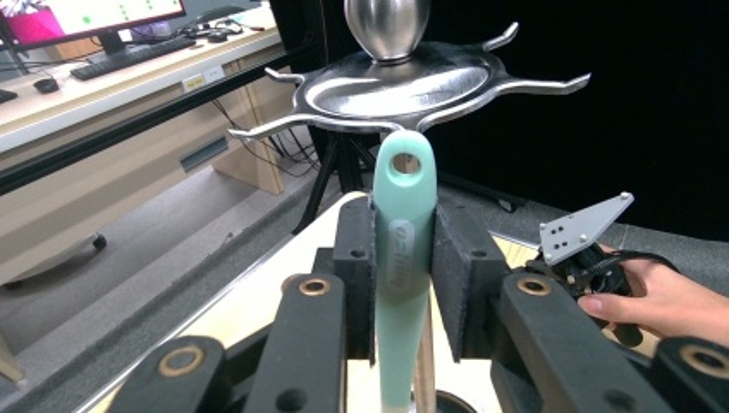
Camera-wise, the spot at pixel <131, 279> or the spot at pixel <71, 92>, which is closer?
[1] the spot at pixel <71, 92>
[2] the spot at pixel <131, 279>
1
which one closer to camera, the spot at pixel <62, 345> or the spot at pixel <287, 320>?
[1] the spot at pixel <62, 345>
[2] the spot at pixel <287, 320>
2
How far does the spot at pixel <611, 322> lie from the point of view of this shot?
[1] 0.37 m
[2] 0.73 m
1
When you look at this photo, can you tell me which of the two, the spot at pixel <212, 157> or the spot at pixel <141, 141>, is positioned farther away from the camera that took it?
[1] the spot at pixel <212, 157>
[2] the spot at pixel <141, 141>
1
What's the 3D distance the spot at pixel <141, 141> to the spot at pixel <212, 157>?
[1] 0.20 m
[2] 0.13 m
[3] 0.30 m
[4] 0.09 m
3
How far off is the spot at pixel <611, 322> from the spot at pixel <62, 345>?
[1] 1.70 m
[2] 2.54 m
1
